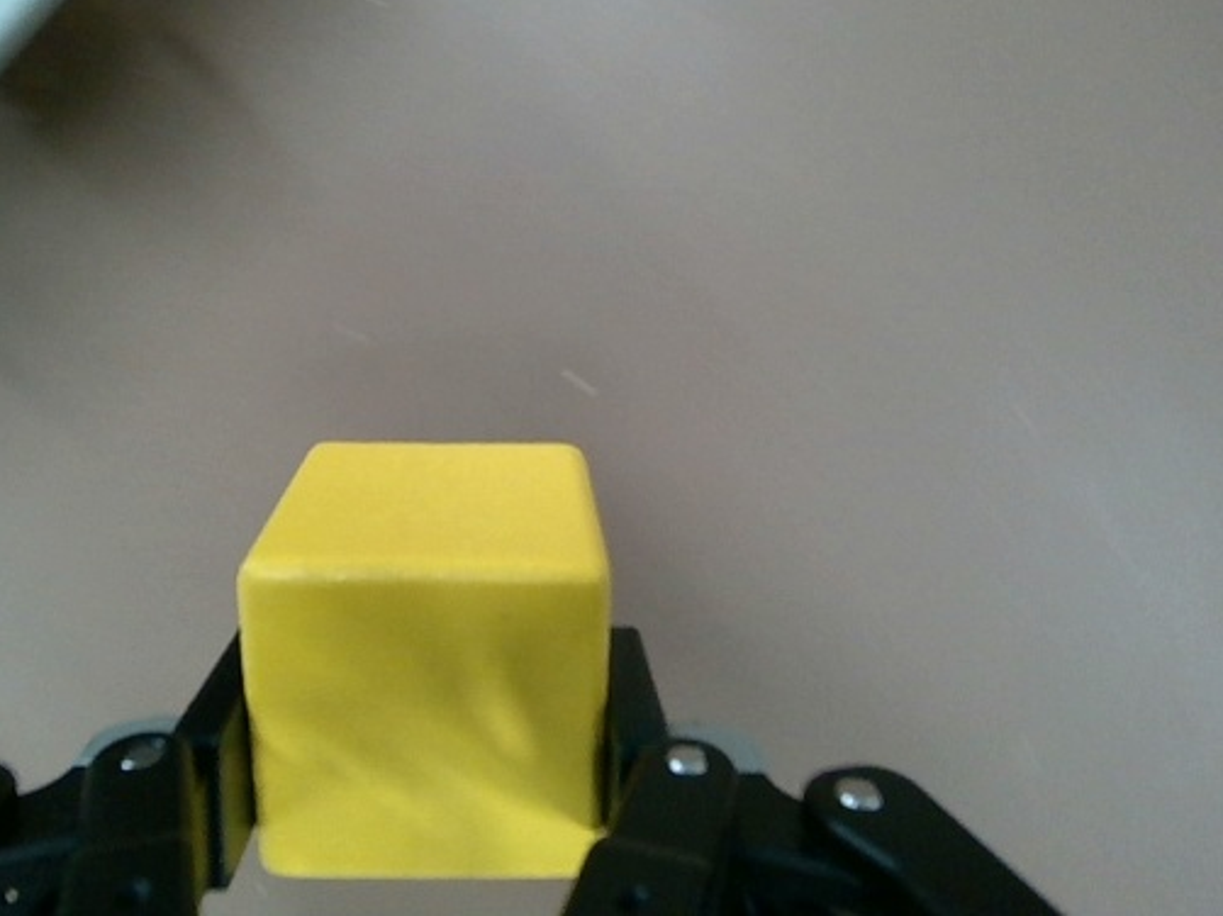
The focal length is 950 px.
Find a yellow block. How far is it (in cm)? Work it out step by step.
Location: (422, 585)
Edge pixels: (244, 660), (607, 660)
Apparent size = 607 − 244 = 363 px
Real size ≈ 4.8 cm
Distance from the camera = focal length × real size / apparent size = 950 × 4.8 / 363 = 12.6 cm
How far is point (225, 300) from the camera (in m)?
0.423
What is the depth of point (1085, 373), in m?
0.399
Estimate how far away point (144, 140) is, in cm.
41.5
